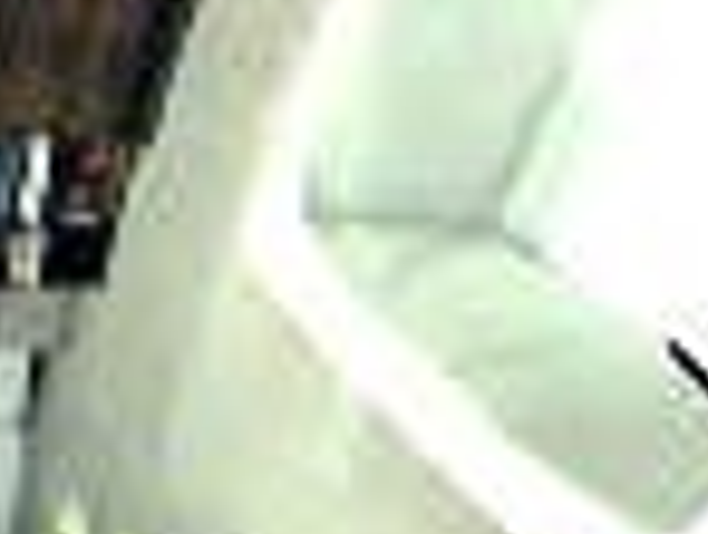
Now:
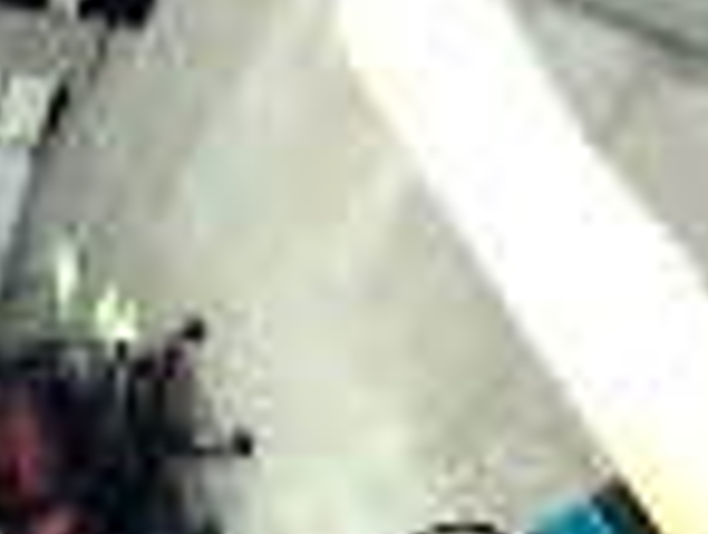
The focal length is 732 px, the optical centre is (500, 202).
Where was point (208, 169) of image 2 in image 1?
[190, 406]
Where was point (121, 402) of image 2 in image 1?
out of view
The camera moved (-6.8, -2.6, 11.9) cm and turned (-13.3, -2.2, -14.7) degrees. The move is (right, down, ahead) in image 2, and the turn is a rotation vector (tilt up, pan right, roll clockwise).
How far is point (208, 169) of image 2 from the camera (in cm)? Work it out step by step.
In image 1: (190, 406)
Lens distortion: too large to triangulate
Depth ≈ 209.4 cm
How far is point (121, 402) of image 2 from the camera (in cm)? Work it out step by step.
In image 1: out of view, so can't triangulate
Depth ≈ 240.1 cm
